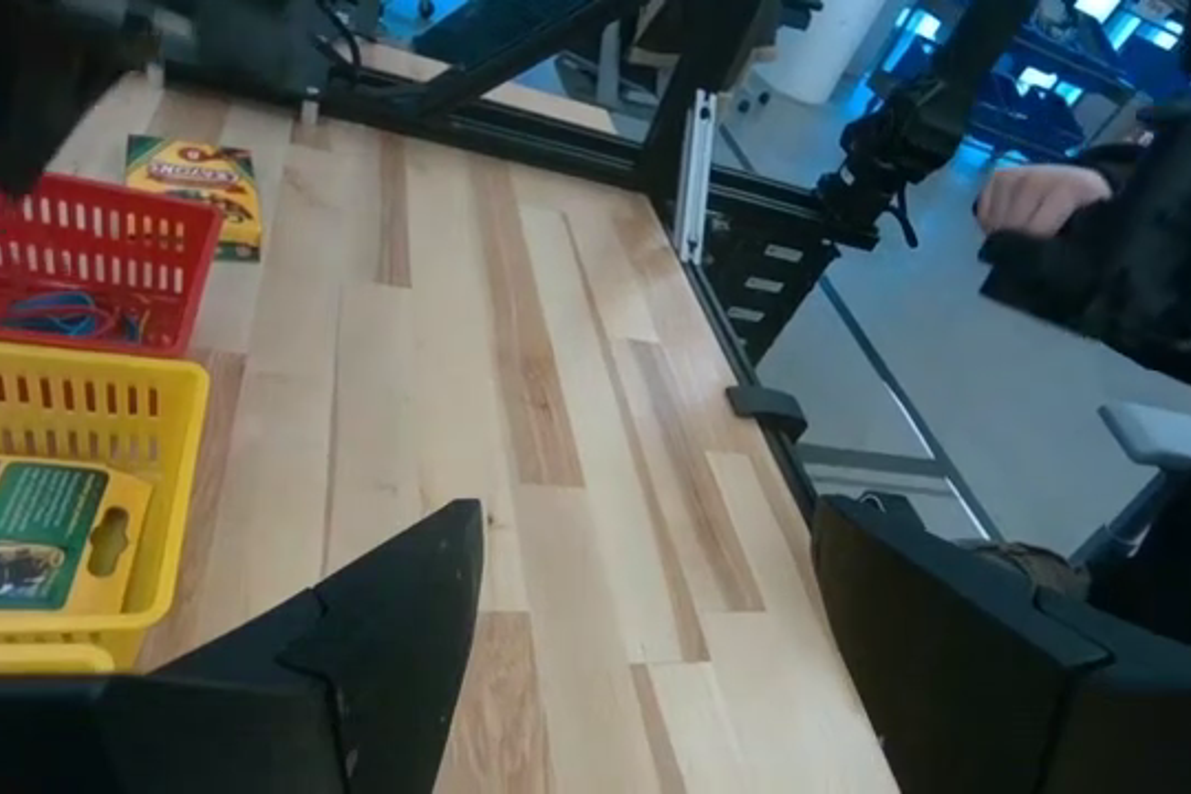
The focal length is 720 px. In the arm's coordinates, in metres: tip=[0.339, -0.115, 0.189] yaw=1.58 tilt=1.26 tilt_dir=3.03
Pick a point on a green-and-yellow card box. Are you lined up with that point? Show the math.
Green-and-yellow card box: pixel (5, 530)
Going straight down, the gripper lands: below the image
Error right in the image: about -0.171 m
Error up in the image: about 0.094 m
Image right, in the arm's axes = (cos(yaw), sin(yaw)) = (cos(1.58), sin(1.58)) = (-0.009, 1.000)
Image up, in the arm's axes = (-sin(yaw), cos(yaw)) = (-1.000, -0.009)
Move = error right * image right + error up * image up = -0.171 * (-0.009, 1.000) + 0.094 * (-1.000, -0.009) = (-0.092, -0.172) m
Goal = tip + move = (0.339, -0.115) + (-0.092, -0.172) = (0.247, -0.287) m
Length of the move = sqrt((-0.092)^2 + (-0.172)^2) = 0.195 m
Lined up (within 0.02 m)? 0.195 >= 0.02, so no
